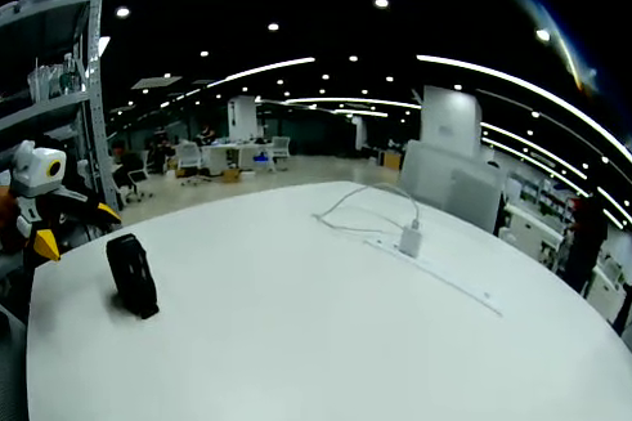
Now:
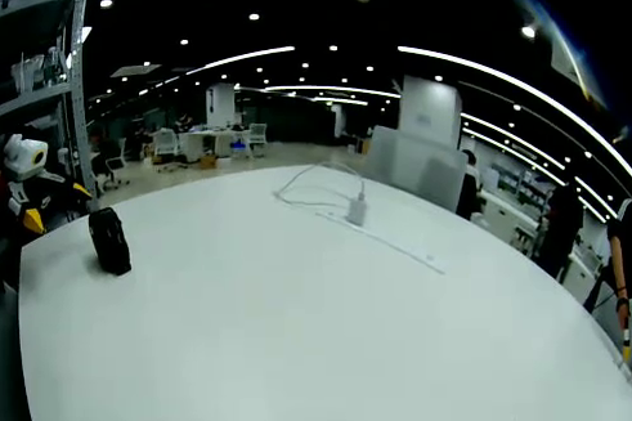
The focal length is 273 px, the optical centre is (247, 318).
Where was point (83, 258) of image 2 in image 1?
[102, 293]
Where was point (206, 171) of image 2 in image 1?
[230, 186]
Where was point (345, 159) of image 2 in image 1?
[367, 172]
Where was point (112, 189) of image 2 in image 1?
[135, 202]
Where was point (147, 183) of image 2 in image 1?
[170, 196]
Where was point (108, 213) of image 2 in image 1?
[130, 241]
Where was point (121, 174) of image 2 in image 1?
[144, 186]
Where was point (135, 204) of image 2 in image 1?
[161, 224]
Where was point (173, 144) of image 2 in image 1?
[196, 157]
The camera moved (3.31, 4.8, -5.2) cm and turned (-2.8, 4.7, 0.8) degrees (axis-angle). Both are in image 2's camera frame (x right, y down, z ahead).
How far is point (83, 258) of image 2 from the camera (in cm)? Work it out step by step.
In image 1: (102, 293)
Lens distortion: too large to triangulate
Depth ~ 40.1 cm
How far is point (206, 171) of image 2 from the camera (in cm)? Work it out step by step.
In image 1: (230, 186)
Lens distortion: too large to triangulate
Depth ~ 350.0 cm
